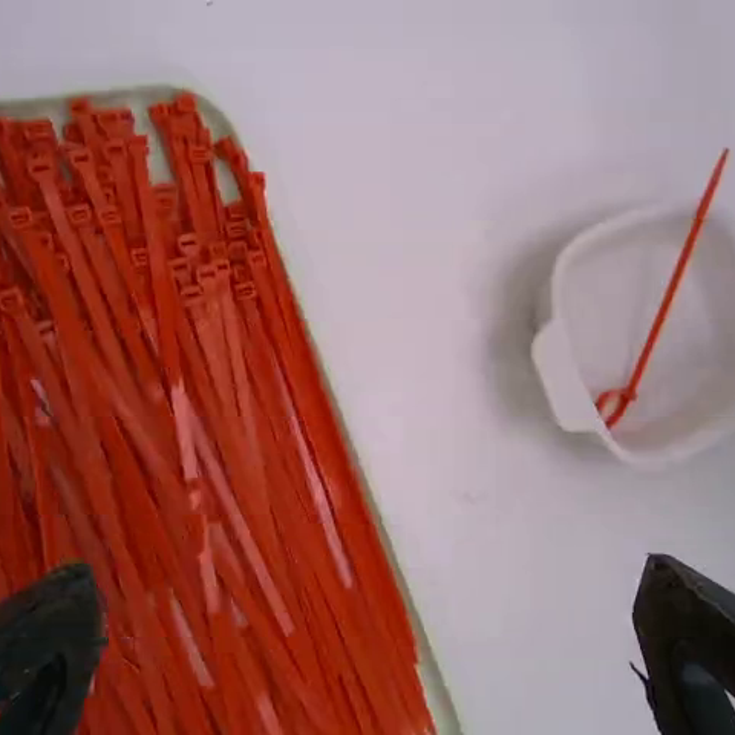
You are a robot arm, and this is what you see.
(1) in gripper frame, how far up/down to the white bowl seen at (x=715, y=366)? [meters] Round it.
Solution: down: 0.11
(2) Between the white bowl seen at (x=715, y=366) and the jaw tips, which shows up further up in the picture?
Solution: the white bowl seen at (x=715, y=366)
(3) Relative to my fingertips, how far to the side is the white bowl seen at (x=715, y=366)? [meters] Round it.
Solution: right: 0.25
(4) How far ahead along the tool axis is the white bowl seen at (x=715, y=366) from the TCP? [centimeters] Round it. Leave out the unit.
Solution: 31
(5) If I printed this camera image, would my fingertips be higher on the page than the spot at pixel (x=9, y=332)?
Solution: no
